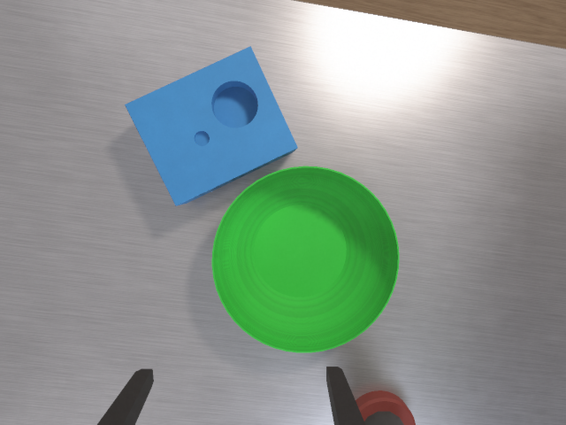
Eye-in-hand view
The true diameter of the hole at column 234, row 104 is 4.9 cm.
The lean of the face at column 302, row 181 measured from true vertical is 37 degrees.
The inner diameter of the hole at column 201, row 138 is 1.6 cm.
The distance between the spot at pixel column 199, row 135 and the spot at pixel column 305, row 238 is 18.0 cm.
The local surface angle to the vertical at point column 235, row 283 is 39 degrees.
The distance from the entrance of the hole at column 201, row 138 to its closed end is 0.5 cm.
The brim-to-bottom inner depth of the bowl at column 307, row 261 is 6.3 cm.
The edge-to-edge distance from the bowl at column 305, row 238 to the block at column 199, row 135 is 1.2 cm.
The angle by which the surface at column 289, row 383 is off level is 0 degrees.
